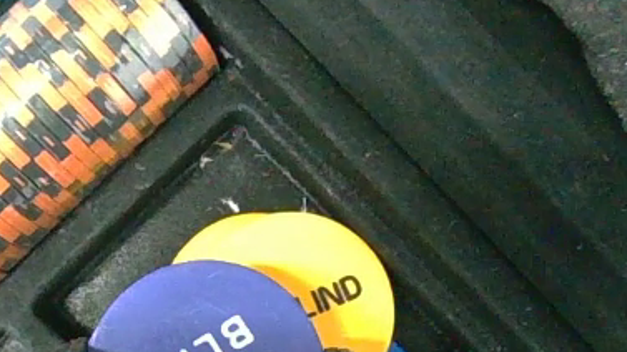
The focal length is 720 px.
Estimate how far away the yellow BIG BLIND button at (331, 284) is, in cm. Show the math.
True size ≈ 4.7 cm
Opposite edges: (219, 221), (393, 319)
Size in the image = √((393 − 219)² + (319 − 221)²) = 200 px
Depth = focal length × true size / size in the image = 720 × 4.7 / 200 = 16.9 cm
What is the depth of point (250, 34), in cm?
14.8
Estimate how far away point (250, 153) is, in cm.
17.9
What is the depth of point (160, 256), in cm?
17.8
